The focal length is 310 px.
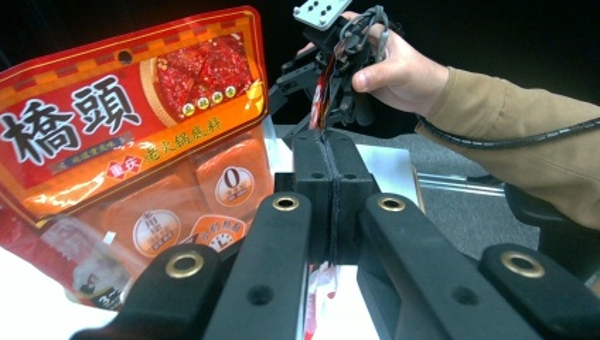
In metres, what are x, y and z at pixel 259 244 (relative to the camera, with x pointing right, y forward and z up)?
(-0.008, 0.064, -0.015)

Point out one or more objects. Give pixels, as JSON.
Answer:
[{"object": "thin red packet", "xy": [321, 91]}]

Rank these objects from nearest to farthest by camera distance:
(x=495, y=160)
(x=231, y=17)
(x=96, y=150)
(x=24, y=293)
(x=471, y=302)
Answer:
(x=471, y=302)
(x=96, y=150)
(x=231, y=17)
(x=24, y=293)
(x=495, y=160)

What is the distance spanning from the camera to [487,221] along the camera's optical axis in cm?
121.4

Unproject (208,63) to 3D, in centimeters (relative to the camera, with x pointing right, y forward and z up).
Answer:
(-6.5, 21.8, 7.7)

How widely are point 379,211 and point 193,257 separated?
44 millimetres

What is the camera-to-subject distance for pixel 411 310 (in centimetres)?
5.6

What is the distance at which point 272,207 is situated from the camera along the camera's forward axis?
0.255ft

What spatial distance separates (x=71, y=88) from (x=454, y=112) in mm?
361

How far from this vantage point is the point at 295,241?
0.215 ft

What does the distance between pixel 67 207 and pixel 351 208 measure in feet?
0.620

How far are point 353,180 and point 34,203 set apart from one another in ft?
0.646

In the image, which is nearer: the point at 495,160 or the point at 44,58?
the point at 44,58

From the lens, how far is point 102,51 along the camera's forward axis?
0.177 m

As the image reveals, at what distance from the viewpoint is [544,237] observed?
0.416 metres

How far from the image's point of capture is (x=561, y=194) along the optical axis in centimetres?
35.7

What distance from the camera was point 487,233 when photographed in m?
1.174

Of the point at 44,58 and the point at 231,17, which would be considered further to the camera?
the point at 231,17
